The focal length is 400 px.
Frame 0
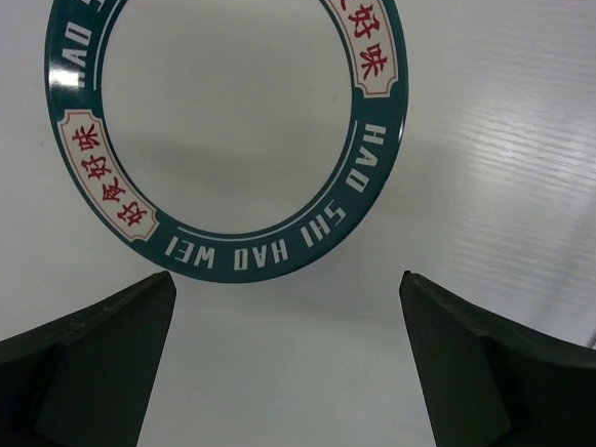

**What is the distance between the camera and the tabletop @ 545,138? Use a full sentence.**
From the viewpoint of this photo, the tabletop @ 545,138 is 167 millimetres away.

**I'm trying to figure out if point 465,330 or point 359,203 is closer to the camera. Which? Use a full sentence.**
Comparing point 465,330 and point 359,203, the smaller distance from the camera belongs to point 465,330.

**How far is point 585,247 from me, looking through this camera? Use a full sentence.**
The depth at point 585,247 is 173 millimetres.

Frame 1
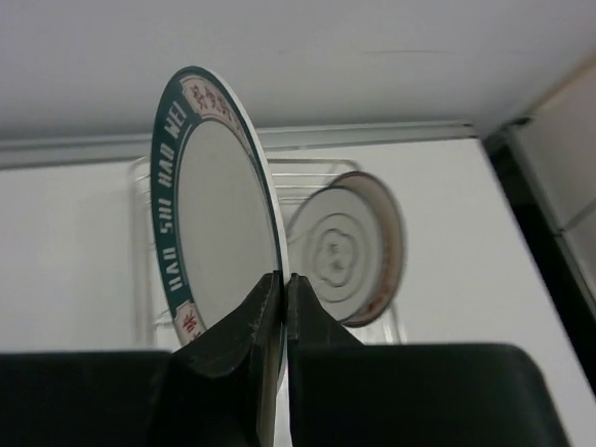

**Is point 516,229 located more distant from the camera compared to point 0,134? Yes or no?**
yes

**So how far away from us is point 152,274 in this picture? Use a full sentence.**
The camera sees point 152,274 at a depth of 536 millimetres.

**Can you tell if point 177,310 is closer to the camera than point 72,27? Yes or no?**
yes

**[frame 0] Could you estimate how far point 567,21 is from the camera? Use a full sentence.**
The z-distance from the camera to point 567,21 is 156 millimetres.

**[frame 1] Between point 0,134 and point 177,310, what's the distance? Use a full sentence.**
distance from point 0,134 to point 177,310 is roughly 489 millimetres

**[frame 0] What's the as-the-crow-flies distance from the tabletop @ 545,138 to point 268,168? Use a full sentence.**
Taking depth into account, the tabletop @ 545,138 and point 268,168 are 124 millimetres apart.

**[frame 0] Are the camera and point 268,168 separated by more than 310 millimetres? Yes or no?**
no

